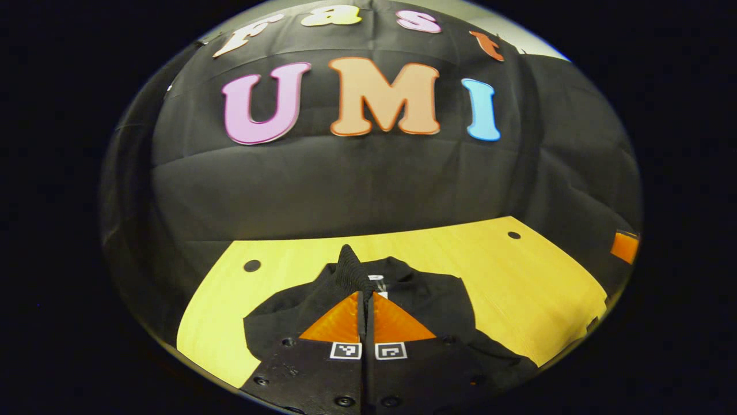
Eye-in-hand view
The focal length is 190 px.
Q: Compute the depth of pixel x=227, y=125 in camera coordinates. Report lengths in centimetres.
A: 39.9 centimetres.
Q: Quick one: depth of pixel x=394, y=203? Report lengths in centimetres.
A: 57.7 centimetres.
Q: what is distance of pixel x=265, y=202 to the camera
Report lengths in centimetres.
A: 50.8 centimetres.
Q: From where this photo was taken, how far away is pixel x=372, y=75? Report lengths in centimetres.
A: 40.4 centimetres.
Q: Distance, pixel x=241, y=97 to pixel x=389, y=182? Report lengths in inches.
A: 23.8 inches.
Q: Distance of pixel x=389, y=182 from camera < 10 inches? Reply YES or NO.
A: NO.
